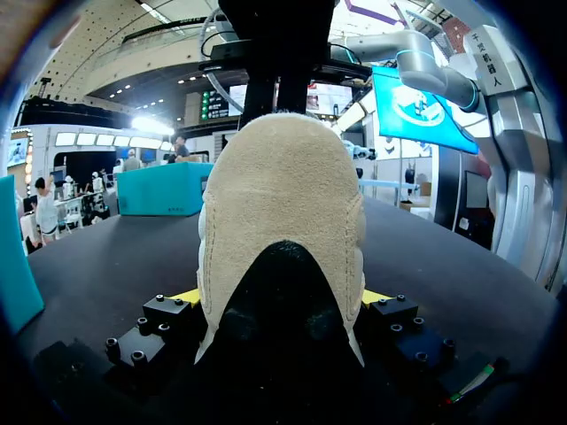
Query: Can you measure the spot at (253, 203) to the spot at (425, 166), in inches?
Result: 144.5 inches.
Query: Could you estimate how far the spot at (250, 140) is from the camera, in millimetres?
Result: 64 millimetres.
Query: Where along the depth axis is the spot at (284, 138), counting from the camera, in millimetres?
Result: 62 millimetres.
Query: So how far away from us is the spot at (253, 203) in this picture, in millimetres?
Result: 65 millimetres.
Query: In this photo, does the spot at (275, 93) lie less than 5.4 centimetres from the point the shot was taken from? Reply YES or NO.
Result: NO.
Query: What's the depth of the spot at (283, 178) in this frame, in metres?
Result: 0.065 metres.
